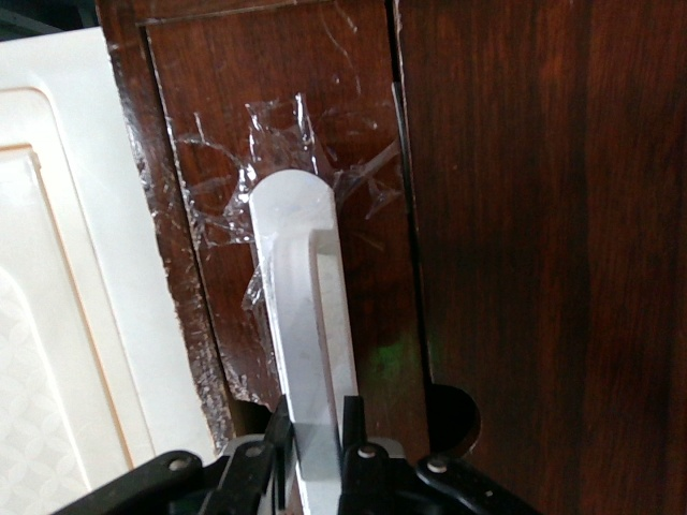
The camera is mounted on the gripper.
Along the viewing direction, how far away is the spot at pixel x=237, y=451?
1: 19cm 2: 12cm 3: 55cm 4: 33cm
2
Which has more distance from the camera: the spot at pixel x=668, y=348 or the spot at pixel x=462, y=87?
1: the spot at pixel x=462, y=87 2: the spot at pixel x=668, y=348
2
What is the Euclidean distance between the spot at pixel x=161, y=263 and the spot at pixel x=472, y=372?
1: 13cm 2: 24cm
1
